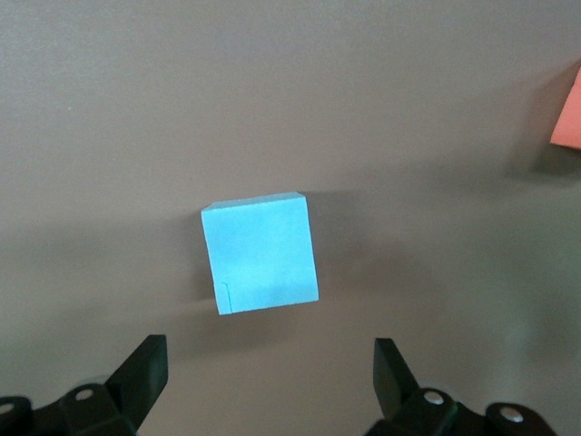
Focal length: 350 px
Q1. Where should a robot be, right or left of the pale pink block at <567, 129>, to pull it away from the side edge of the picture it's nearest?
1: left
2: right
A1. 1

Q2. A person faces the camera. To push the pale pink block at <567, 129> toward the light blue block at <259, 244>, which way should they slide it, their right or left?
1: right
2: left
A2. 1

